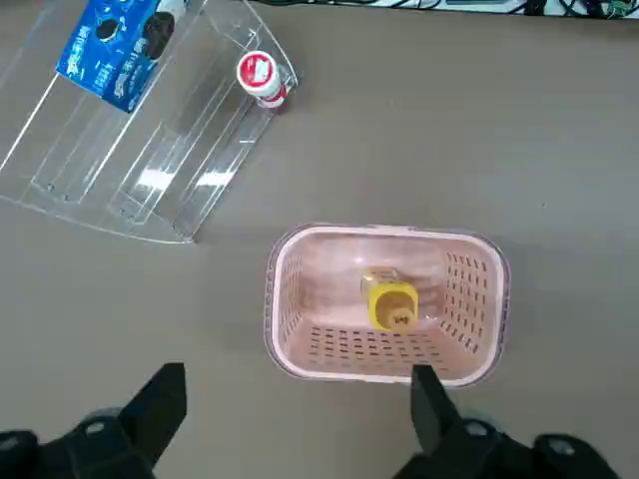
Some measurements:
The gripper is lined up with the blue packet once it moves 0.196m to the left and 0.223m up.
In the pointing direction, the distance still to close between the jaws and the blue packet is 0.250m.
